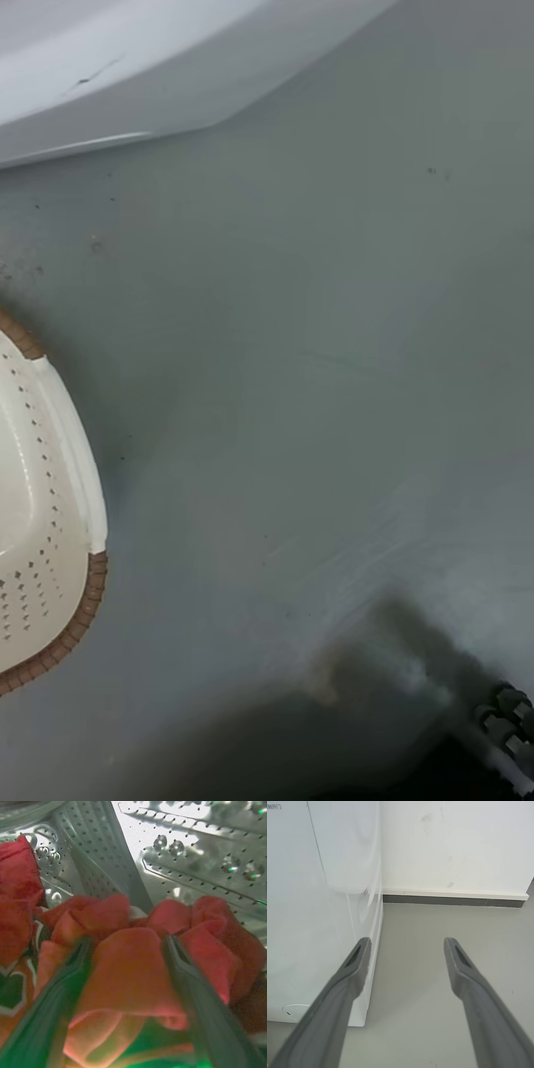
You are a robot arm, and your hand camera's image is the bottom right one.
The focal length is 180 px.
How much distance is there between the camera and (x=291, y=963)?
274 millimetres

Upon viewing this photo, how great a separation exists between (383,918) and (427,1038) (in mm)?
511

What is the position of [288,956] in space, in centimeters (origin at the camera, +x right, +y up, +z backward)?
(-16.1, -3.1, -26.3)

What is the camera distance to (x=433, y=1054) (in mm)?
428

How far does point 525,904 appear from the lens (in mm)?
914

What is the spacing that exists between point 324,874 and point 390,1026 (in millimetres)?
423

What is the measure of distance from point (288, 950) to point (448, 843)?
0.68m

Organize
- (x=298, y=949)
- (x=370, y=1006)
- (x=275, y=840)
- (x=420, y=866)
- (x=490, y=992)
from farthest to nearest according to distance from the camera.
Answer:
1. (x=420, y=866)
2. (x=370, y=1006)
3. (x=298, y=949)
4. (x=275, y=840)
5. (x=490, y=992)

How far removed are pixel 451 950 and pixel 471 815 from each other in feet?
2.41

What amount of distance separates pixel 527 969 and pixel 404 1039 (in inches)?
18.98

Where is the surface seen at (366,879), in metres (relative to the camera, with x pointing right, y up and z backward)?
(-0.074, 0.120, -0.399)

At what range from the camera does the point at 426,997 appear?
21.13 inches

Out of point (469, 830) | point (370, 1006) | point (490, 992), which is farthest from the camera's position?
point (469, 830)

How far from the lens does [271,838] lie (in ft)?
0.51

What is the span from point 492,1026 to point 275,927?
25.1cm

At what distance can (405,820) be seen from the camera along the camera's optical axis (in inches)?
26.12

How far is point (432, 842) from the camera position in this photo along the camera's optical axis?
2.327 feet

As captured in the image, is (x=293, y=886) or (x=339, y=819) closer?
(x=293, y=886)

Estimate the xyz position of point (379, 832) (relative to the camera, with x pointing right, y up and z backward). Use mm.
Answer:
(-73, 352, -620)

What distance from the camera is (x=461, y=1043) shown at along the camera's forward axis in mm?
447

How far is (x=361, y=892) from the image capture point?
0.35 metres

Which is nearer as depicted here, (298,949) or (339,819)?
(339,819)

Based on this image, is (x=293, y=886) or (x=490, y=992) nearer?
(x=490, y=992)
